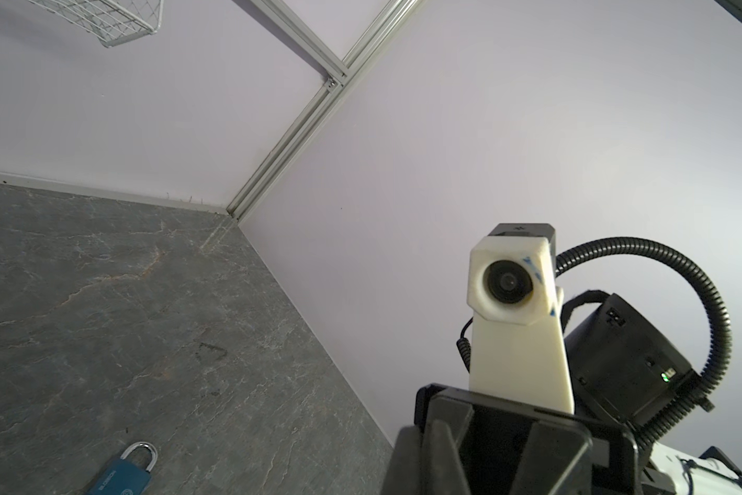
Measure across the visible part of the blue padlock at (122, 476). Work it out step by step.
Real size: about 3.8 cm
Edge pixels: (107, 466), (143, 489)
Apparent size = sqrt((143 - 107)^2 + (489 - 466)^2) = 43 px
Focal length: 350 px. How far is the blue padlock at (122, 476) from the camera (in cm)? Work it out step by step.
Depth = focal length * real size / apparent size = 350 * 3.8 / 43 = 30.9 cm
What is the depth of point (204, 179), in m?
0.730
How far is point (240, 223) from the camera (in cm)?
82.5
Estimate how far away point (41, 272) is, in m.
0.411
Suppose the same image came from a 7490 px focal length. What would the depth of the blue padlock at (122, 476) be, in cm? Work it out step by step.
Depth = focal length * real size / apparent size = 7490 * 3.8 / 43 = 661.9 cm
